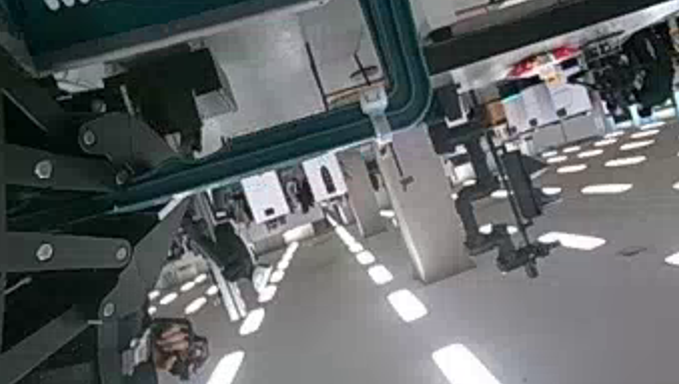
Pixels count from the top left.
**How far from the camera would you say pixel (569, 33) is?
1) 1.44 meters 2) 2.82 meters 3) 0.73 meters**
1)

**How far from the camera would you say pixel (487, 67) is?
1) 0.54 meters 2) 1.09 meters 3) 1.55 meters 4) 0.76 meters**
3)

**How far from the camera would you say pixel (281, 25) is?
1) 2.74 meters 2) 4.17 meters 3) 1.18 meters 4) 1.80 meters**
1)

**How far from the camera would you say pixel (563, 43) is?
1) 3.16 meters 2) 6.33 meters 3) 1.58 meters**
3)

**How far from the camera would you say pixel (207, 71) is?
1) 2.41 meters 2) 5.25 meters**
1)

